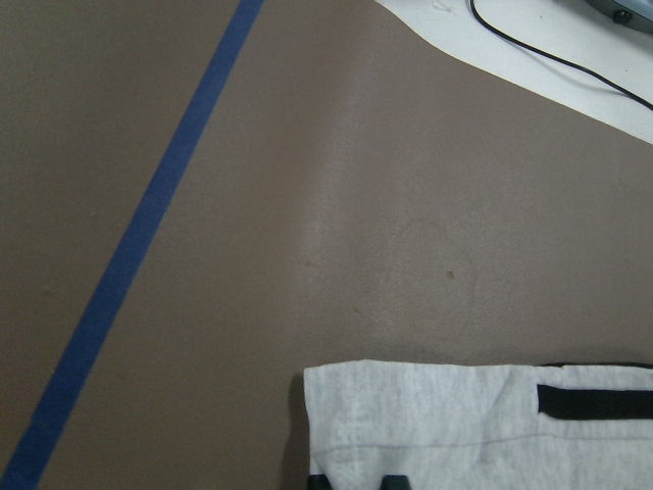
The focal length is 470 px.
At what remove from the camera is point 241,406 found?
16.2 centimetres

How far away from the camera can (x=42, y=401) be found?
14.8 centimetres

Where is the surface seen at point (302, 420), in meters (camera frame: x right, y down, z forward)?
(-0.009, 0.060, 0.166)

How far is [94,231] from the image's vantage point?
0.170 m

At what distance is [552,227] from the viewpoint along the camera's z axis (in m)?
0.223

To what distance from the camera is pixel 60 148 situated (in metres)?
0.177

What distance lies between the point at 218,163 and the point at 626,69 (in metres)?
0.436

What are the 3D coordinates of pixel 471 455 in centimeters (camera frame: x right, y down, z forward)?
(5.3, 7.6, 17.4)

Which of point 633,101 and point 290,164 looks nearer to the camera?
point 290,164

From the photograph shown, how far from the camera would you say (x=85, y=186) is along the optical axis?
174 millimetres

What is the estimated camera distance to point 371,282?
0.624ft

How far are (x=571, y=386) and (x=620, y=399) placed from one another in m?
0.025

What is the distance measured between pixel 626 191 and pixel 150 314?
0.773 ft

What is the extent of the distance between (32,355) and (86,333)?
0.017m

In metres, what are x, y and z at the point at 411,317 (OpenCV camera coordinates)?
(0.034, 0.028, 0.189)

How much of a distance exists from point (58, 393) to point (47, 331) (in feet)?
0.067

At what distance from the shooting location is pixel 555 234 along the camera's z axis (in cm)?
22.2

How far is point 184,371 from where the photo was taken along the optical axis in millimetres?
161

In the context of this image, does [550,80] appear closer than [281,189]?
No

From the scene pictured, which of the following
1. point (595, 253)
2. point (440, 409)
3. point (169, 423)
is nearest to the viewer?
point (169, 423)

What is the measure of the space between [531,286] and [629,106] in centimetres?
32.3

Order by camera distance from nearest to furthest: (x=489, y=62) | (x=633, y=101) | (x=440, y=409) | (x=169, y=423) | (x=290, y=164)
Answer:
(x=169, y=423) → (x=440, y=409) → (x=290, y=164) → (x=489, y=62) → (x=633, y=101)

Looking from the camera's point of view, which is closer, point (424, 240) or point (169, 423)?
point (169, 423)
